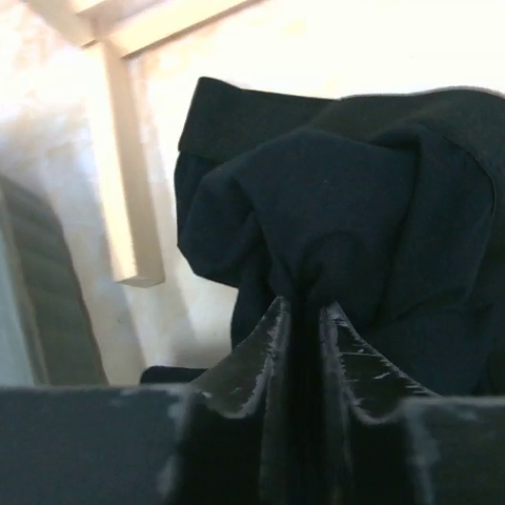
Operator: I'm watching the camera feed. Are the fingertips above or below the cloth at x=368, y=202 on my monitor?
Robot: Below
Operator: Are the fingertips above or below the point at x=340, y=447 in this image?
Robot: Above
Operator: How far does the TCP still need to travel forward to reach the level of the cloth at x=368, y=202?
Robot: Approx. 2.4 centimeters
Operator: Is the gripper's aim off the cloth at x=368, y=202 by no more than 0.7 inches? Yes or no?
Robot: No
